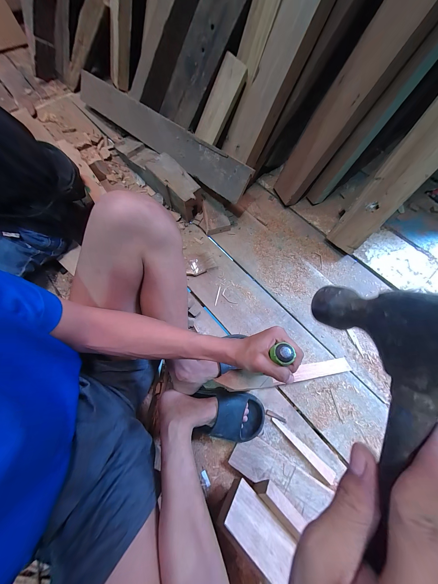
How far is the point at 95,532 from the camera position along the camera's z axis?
0.985ft

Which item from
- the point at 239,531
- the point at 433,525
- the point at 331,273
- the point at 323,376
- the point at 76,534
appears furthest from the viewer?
the point at 331,273

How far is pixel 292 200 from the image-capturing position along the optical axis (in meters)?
0.75

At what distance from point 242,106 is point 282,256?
0.48 m

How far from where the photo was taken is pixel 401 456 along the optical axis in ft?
0.32

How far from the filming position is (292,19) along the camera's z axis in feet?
1.47

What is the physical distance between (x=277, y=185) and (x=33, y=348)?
2.774ft

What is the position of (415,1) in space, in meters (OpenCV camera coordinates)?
(0.371, -0.548, 0.381)

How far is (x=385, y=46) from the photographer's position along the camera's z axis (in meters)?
0.43

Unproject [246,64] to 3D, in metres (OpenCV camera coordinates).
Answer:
(0.075, -0.627, 0.556)

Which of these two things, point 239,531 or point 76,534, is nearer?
point 76,534

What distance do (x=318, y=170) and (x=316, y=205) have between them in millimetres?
147

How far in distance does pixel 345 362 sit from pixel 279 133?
2.451 ft

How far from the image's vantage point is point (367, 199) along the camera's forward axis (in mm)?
584

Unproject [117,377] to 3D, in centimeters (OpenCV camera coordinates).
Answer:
(-20.2, 17.2, 40.4)

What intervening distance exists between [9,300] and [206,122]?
0.79 meters

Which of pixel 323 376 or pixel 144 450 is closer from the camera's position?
pixel 144 450

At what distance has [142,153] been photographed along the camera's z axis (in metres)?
0.80

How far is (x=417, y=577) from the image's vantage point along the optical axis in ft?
0.27

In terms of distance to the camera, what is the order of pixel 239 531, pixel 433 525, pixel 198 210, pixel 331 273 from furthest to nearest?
pixel 198 210 > pixel 331 273 > pixel 239 531 > pixel 433 525

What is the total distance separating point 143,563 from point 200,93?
3.813 feet

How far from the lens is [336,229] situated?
67.4cm

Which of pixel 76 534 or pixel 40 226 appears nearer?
pixel 76 534
